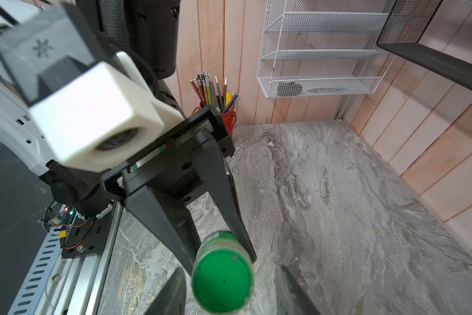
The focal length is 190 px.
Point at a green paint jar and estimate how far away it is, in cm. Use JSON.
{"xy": [223, 278], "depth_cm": 9.5}
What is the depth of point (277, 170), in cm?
52.7
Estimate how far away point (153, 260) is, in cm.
36.1
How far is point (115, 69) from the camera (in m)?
0.067
